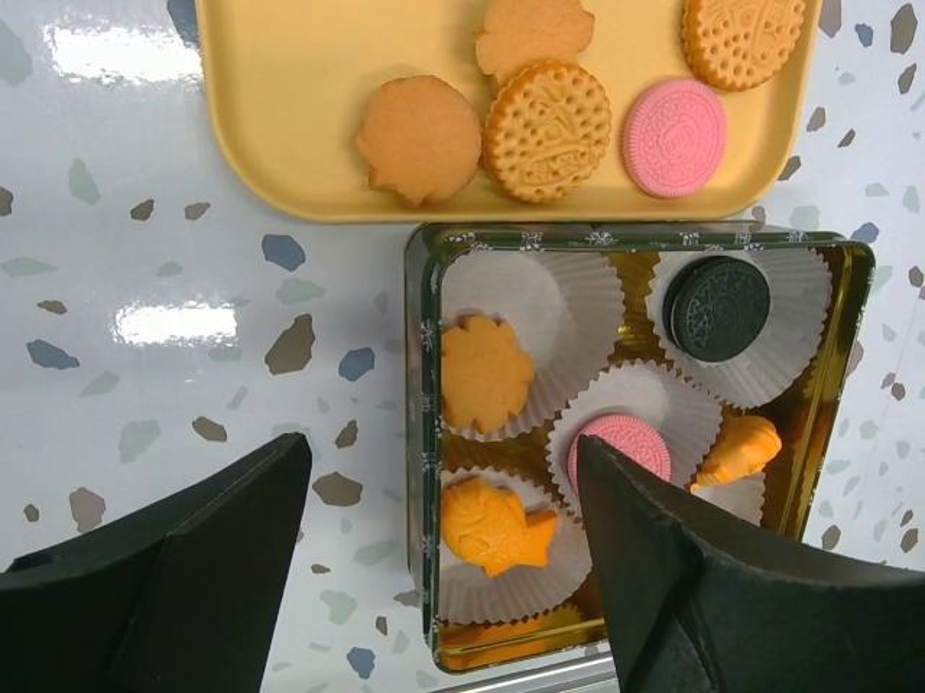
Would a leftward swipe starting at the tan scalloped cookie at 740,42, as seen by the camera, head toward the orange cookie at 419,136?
yes

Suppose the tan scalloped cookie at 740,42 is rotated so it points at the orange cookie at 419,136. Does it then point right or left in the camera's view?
left

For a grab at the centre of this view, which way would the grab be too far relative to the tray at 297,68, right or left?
right

